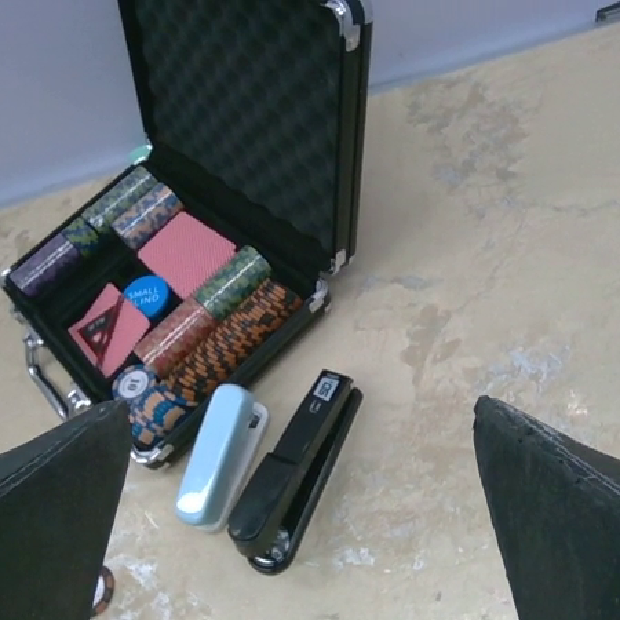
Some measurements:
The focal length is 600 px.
How far is the black stapler at 269,520 from the end effector fingertips? Tell me briefly. The black stapler at 269,520 sits 10.0 in from the gripper's fingertips.
